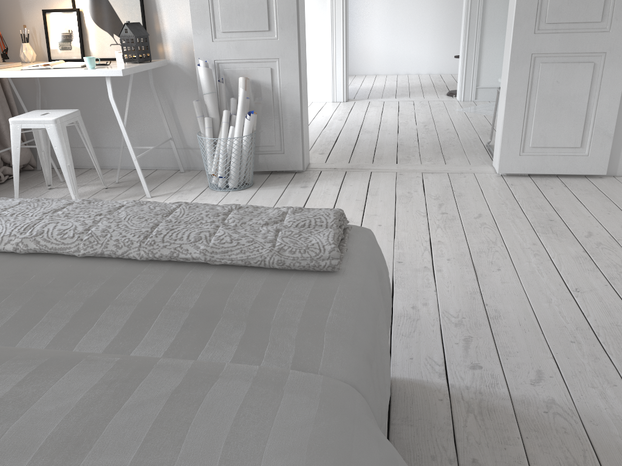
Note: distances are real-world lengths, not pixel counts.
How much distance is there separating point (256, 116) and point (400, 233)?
1292mm

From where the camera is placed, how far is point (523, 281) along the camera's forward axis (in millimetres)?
2205

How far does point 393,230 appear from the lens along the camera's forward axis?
2.76 m

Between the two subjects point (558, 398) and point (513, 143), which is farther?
point (513, 143)

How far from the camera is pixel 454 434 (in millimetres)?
1455

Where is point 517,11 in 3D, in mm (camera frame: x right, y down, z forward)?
(1213, -1291, 3160)

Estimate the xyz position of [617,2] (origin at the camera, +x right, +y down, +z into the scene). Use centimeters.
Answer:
(174, -130, 307)

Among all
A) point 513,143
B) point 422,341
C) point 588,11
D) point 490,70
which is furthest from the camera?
point 490,70

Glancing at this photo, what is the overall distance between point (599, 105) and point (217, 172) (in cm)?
239

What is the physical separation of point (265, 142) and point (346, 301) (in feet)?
9.02

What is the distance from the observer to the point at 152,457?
2.08 feet

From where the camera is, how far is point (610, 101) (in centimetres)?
327

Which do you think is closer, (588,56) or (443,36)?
(588,56)

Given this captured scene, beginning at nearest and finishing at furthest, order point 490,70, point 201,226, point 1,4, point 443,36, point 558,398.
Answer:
point 201,226 → point 558,398 → point 1,4 → point 490,70 → point 443,36

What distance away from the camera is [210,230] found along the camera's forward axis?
123 centimetres

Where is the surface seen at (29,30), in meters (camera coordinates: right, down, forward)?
(-1.95, -1.39, 3.72)

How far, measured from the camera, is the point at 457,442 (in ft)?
4.62

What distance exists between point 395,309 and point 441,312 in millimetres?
167

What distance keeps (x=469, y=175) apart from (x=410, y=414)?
94.2 inches

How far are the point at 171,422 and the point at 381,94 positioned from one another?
676 cm

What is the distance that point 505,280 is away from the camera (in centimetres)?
222

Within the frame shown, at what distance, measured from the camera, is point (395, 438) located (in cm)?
143

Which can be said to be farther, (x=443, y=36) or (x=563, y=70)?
(x=443, y=36)
